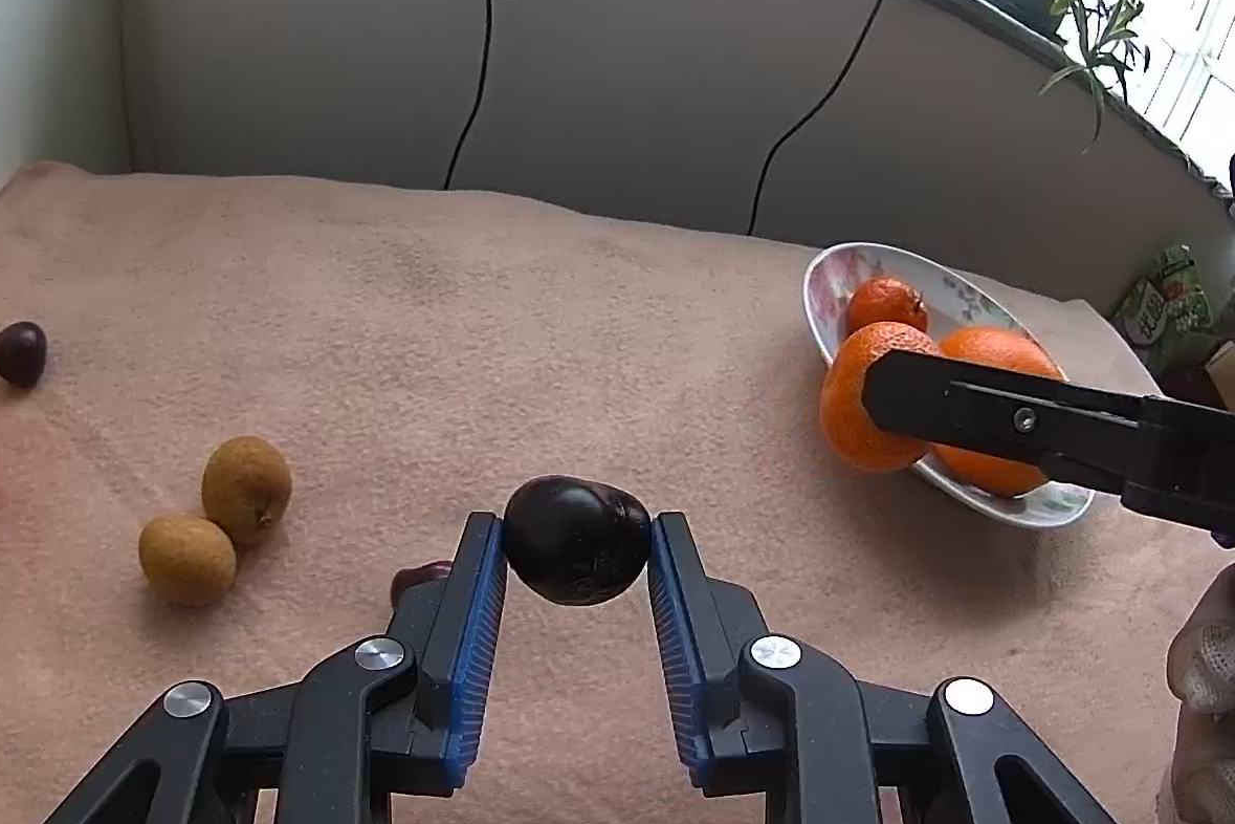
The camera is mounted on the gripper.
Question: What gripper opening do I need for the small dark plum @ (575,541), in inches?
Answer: 1.0 inches.

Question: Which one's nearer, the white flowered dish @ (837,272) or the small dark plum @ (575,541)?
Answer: The small dark plum.

